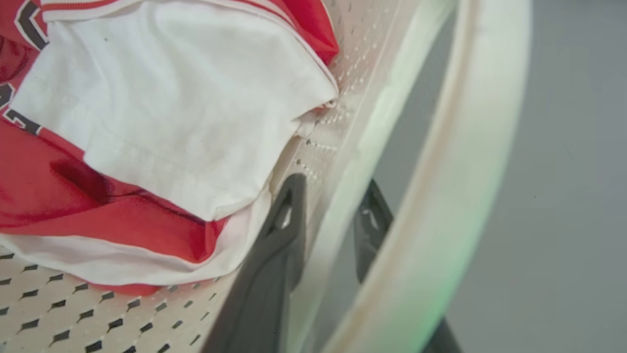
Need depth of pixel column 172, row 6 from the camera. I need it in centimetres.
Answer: Roughly 19 cm.
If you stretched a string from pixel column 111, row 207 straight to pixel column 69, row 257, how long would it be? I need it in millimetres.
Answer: It's about 30 mm.
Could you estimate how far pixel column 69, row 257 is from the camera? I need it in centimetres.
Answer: Pixel column 69, row 257 sits about 18 cm away.
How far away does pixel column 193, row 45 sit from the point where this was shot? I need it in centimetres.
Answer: It's roughly 19 cm from the lens.
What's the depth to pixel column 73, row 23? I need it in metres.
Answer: Estimated at 0.19 m.
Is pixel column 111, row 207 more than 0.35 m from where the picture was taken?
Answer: No.
